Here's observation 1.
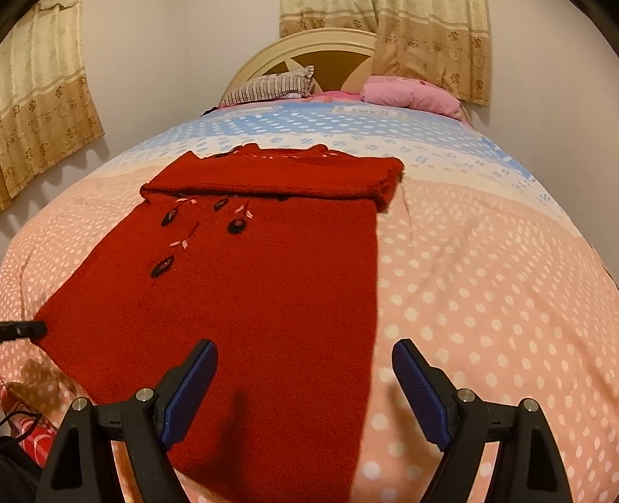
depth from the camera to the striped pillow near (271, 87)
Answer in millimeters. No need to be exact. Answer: About 1437 mm.
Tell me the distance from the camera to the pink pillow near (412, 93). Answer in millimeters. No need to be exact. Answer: About 1074 mm.
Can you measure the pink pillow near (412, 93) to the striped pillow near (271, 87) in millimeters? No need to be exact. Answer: About 902 mm.
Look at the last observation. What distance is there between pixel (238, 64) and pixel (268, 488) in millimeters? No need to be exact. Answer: About 2372 mm.
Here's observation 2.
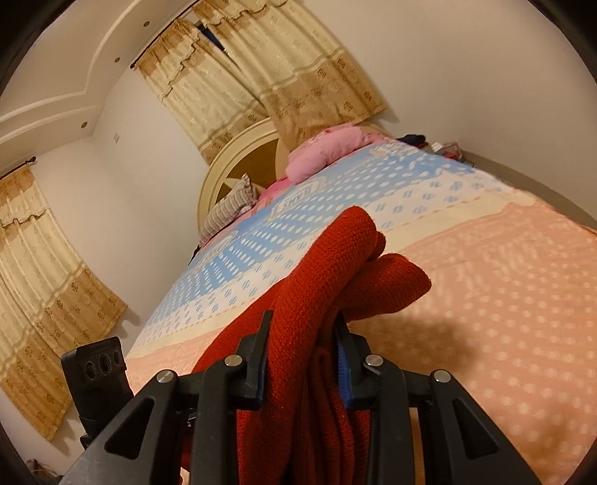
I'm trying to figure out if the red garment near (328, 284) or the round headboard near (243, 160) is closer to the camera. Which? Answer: The red garment.
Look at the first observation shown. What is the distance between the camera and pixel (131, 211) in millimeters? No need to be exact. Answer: About 351 mm.
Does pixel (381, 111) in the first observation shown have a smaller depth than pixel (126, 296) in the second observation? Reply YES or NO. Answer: YES.
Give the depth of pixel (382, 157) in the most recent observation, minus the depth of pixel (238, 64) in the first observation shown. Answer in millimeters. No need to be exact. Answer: -834 mm.
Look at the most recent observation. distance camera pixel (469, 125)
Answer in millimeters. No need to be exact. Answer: About 1179 mm.
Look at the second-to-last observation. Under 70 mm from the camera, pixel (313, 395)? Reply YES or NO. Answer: NO.
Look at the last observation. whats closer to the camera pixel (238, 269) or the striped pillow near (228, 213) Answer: Pixel (238, 269).
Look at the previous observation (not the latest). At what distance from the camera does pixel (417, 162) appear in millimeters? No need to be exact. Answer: About 436 mm.
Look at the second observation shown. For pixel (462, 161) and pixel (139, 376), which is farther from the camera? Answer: Pixel (462, 161).
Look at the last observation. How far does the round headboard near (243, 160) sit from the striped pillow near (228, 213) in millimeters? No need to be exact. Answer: About 472 mm.
